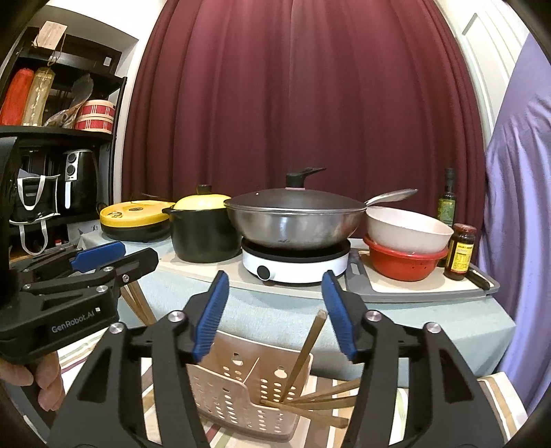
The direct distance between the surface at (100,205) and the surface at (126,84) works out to seventy centimetres.
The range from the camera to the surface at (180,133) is ninety-one centimetres.
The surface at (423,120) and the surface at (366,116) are twenty-five centimetres apart.
